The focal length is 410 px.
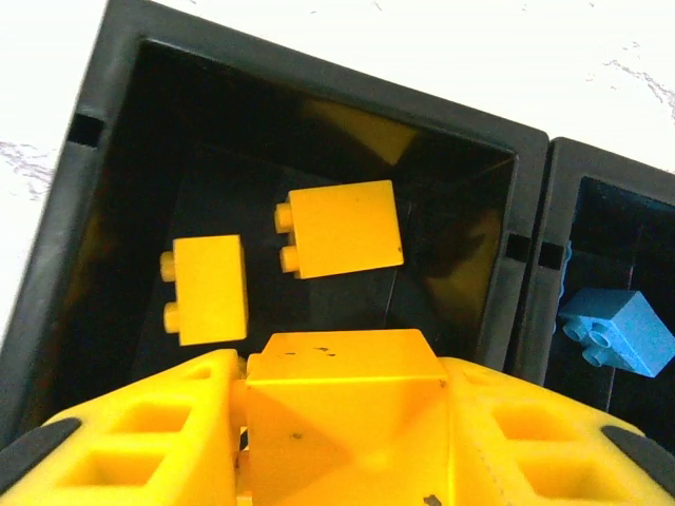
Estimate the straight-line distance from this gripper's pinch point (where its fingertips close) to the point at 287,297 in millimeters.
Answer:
83

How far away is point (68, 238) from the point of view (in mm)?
94

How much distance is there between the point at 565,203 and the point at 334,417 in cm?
8.7

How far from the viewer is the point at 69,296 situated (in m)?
0.098

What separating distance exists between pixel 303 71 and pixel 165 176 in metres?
0.069

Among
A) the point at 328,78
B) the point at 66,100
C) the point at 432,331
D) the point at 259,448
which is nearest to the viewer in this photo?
the point at 259,448

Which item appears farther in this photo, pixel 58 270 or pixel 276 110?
pixel 276 110

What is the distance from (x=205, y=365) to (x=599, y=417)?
0.072 m

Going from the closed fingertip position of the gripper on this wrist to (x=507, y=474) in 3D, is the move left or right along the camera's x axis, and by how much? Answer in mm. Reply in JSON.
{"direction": "right", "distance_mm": 22}

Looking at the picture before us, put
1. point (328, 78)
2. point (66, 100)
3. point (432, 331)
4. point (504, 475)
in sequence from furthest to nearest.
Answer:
point (66, 100) → point (432, 331) → point (328, 78) → point (504, 475)

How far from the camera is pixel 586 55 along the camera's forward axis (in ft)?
0.697

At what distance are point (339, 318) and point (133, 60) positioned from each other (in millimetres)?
121

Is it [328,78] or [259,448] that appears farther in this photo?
[328,78]

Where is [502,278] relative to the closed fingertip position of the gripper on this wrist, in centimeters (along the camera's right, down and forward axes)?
(4.4, -2.2, 1.6)

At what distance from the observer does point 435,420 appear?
77 mm

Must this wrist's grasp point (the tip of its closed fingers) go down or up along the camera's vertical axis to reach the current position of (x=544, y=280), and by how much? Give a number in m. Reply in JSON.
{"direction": "up", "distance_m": 0.022}

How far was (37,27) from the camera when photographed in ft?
0.544

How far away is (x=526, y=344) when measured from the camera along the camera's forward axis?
110 millimetres

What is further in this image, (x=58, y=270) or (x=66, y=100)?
(x=66, y=100)

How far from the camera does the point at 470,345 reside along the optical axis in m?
0.112

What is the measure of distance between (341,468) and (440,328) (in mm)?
66

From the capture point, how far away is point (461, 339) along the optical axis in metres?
0.118

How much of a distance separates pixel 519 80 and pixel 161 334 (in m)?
0.204

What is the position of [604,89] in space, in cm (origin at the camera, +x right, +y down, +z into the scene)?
(14.0, -8.5, 21.3)

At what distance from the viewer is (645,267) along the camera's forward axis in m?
0.193

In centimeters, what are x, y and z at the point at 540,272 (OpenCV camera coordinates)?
(5.6, 0.6, 11.2)

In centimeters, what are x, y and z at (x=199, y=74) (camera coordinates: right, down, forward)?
(-3.6, -4.7, 10.8)
